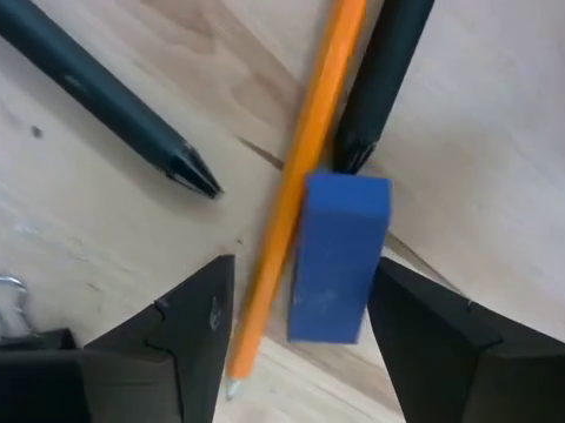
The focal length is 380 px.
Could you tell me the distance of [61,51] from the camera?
3.22 inches

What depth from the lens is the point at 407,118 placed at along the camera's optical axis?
3.72 inches

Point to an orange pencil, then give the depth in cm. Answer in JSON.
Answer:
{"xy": [301, 165], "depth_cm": 9.3}

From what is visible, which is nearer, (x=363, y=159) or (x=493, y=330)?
(x=493, y=330)

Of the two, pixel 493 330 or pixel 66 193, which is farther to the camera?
pixel 66 193

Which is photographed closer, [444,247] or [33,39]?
[33,39]

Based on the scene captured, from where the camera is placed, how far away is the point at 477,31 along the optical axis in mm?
89

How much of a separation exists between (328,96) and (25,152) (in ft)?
0.249

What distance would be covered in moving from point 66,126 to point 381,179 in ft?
0.253

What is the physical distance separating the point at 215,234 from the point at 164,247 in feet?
0.048

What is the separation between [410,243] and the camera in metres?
0.105

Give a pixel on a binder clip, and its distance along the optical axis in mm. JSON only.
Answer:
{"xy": [7, 317], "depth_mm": 108}

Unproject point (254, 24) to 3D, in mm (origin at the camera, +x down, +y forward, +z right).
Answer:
(-42, 86, -6)

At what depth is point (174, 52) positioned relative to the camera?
0.087 metres

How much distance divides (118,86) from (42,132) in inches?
0.94

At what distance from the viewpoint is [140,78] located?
0.291ft

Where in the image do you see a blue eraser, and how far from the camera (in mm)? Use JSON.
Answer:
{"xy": [333, 259], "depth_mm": 93}

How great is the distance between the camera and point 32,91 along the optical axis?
0.291ft

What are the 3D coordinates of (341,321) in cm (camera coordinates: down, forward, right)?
(2.9, 10.3, 1.6)

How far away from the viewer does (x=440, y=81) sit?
0.301 ft
